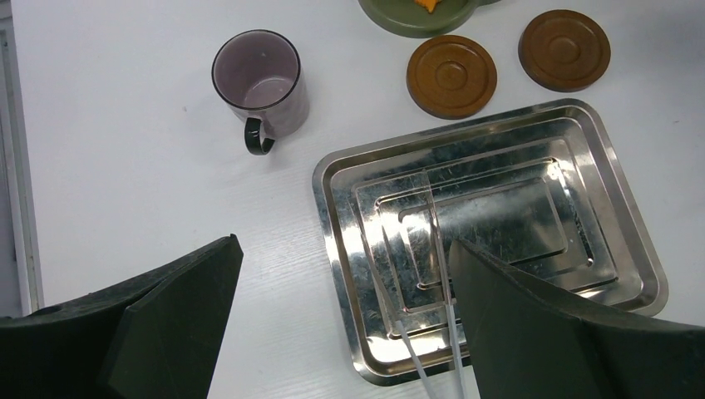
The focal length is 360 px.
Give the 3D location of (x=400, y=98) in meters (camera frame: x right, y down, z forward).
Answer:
(0.052, -0.128, 0.440)

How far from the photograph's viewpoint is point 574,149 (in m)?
0.42

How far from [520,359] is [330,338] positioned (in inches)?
12.81

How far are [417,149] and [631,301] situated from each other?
0.28 m

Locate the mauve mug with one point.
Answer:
(257, 79)

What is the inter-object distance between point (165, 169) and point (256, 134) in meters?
0.15

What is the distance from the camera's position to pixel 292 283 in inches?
15.61

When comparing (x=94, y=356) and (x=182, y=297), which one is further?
(x=182, y=297)

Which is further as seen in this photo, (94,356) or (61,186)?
(61,186)

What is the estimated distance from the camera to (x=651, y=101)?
0.43 m

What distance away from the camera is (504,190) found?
414 mm

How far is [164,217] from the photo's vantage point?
1.355 feet

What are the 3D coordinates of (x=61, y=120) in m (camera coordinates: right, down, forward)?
(-0.363, -0.103, 0.439)

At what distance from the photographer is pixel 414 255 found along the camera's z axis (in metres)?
0.40

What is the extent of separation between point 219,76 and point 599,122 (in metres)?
0.43

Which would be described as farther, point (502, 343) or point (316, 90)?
point (316, 90)

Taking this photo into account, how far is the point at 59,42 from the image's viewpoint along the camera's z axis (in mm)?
462

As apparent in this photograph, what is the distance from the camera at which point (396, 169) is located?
42.0 cm
